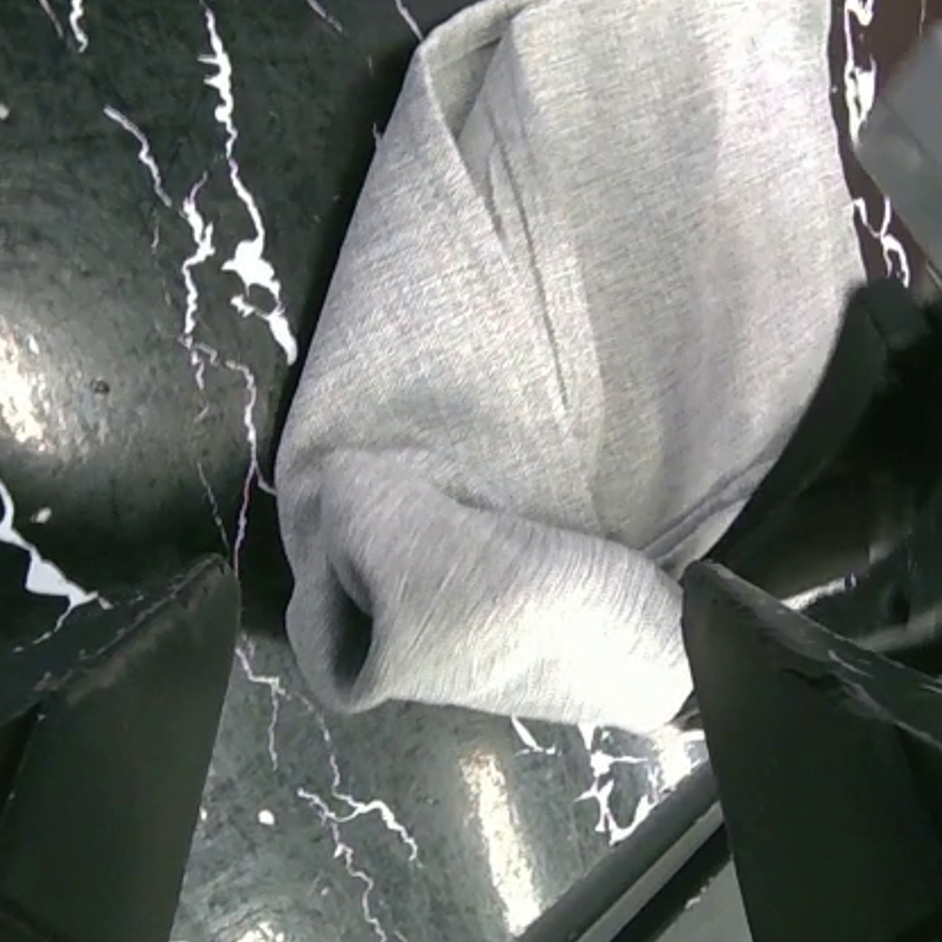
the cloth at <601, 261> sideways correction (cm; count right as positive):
3.6
